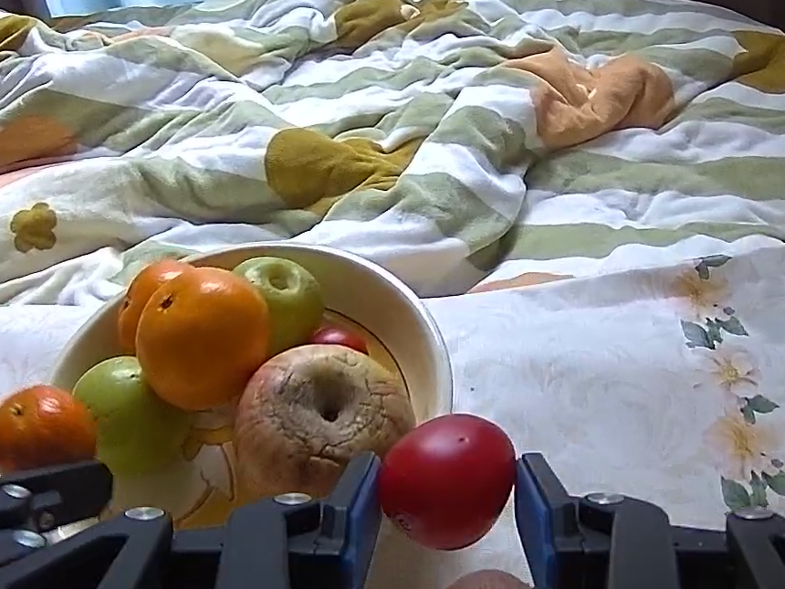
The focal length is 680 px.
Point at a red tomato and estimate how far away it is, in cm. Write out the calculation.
Location: (446, 478)
Opposite edges: (409, 536), (486, 420)
Apparent size = √((486 − 409)² + (536 − 420)²) = 139 px
True size ≈ 2.8 cm
Depth = focal length × true size / apparent size = 680 × 2.8 / 139 = 13.7 cm
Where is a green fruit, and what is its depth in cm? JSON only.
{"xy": [138, 432], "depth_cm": 25.7}
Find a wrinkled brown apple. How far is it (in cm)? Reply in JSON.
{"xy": [315, 407], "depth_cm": 24.0}
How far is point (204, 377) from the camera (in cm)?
24.6
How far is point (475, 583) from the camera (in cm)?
21.6
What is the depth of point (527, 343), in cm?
33.7
